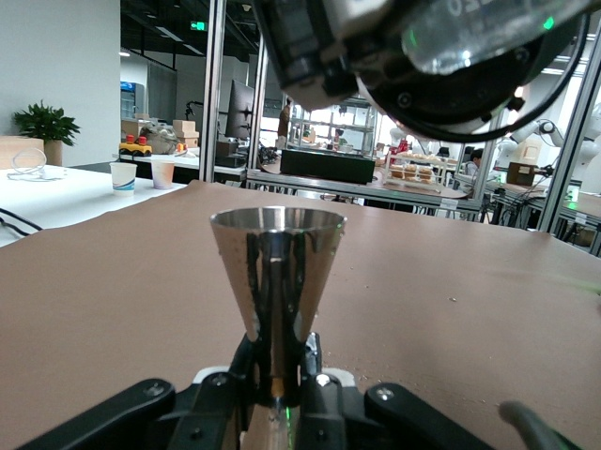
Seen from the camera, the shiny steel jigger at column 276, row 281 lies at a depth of 108 millimetres.
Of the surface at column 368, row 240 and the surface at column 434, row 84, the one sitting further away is the surface at column 368, row 240.
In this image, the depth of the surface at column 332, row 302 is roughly 496 millimetres.
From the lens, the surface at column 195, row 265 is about 560 millimetres away.
